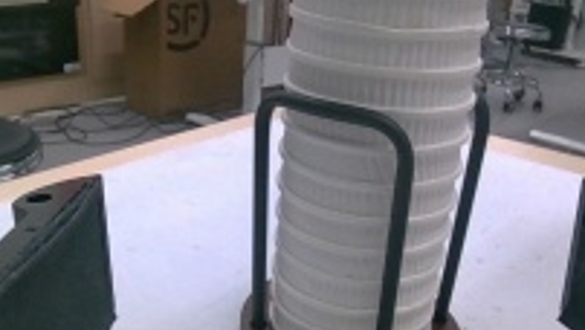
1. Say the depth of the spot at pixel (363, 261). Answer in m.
0.248 metres
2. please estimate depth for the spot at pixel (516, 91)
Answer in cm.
351.3 centimetres
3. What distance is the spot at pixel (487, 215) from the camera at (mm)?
468 millimetres
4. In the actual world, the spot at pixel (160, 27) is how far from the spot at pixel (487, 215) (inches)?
88.6 inches
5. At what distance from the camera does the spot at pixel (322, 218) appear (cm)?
25.0 centimetres
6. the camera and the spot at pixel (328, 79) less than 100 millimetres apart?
no
